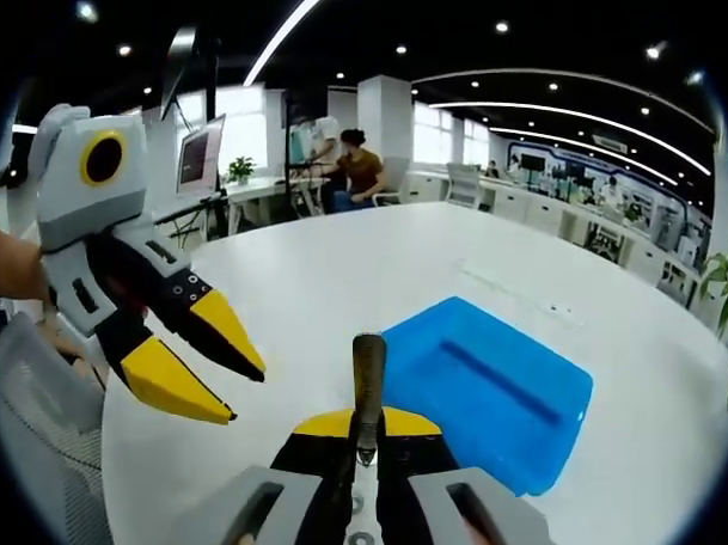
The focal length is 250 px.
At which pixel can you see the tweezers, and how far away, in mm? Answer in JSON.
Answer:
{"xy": [366, 381], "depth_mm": 79}

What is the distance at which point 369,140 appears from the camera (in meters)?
3.724

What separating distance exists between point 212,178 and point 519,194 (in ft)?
8.243

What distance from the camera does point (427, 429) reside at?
3.04 inches

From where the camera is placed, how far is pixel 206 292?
0.108m

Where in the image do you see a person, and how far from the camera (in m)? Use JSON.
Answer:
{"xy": [355, 173], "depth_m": 2.075}

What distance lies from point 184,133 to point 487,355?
15.795 feet

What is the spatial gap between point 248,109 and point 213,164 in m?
4.163

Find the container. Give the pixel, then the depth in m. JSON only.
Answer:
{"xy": [493, 387], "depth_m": 0.196}

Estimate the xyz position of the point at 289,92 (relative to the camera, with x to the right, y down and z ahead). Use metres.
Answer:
(-0.593, -1.454, 1.591)

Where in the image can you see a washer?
[360, 540]

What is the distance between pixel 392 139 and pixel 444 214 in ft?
11.221

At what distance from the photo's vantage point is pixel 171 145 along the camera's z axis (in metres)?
2.898

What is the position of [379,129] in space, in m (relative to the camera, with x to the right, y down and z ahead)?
(0.237, -2.231, 3.489)

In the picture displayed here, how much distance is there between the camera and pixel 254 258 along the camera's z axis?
479 mm

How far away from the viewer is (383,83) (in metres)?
3.143

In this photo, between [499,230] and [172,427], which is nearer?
[172,427]

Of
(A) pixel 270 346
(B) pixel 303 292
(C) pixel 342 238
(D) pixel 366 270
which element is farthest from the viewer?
(C) pixel 342 238

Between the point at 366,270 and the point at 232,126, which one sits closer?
the point at 366,270

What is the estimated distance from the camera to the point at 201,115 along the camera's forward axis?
3.025 m

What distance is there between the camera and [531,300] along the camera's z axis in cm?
33.8
